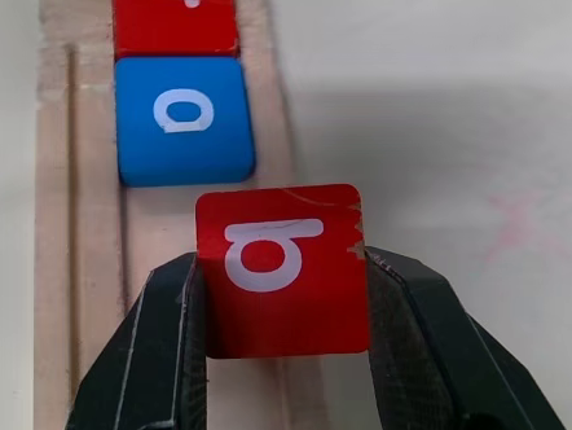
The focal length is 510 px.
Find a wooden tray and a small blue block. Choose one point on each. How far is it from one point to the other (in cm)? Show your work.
Wooden tray: at (104, 233), depth ≈ 13.2 cm
Small blue block: at (184, 131), depth ≈ 13.5 cm
Difference across the image ≈ 3.4 cm
Depth difference = 13.5 − 13.2 = 0.3 cm
Total distance = √(difference across the image² + depth difference²) = √(3.4² + 0.3²) = 3.4 cm
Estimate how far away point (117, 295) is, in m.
0.13
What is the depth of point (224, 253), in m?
0.10
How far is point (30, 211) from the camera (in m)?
0.14
